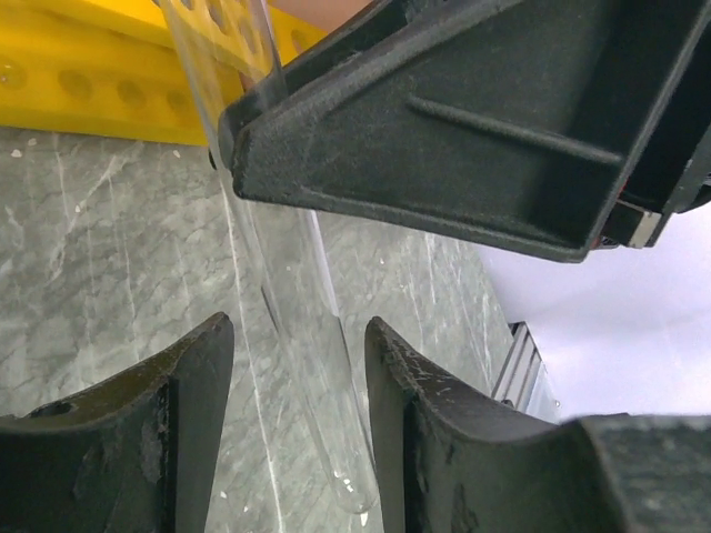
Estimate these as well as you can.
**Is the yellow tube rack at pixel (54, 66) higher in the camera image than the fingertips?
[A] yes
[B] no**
[A]

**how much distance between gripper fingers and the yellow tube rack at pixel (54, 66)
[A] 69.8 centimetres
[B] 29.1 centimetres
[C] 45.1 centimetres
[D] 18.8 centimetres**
[D]

